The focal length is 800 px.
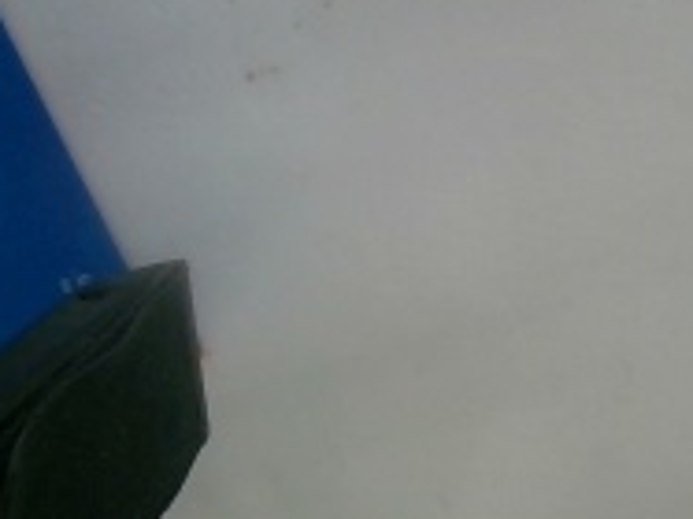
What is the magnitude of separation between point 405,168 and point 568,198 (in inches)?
2.05

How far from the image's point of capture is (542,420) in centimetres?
27.2

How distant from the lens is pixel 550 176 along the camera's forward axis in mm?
244

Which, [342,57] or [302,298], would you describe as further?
[302,298]

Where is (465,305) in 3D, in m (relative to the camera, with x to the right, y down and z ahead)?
(0.039, 0.015, 0.261)

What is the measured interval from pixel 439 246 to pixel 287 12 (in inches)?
3.31

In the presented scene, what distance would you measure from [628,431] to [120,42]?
0.676ft

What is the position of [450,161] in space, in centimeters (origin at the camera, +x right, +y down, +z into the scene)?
(3.3, -3.0, 24.6)

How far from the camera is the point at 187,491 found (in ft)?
0.969

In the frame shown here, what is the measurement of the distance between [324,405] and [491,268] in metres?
0.074

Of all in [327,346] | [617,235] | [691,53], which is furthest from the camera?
[327,346]

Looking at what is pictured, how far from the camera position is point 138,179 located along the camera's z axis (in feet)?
0.850

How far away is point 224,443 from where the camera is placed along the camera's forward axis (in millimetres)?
288

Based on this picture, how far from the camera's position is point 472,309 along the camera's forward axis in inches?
10.29

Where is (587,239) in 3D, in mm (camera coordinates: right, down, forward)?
(77, -6, 249)

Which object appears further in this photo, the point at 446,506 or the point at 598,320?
the point at 446,506

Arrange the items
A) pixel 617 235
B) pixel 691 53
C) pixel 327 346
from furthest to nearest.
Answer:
pixel 327 346 → pixel 617 235 → pixel 691 53

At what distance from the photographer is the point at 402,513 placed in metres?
0.290

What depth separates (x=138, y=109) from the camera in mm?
252

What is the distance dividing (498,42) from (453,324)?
3.61 inches

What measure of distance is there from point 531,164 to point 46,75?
147mm

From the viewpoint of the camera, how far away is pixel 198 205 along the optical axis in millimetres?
260
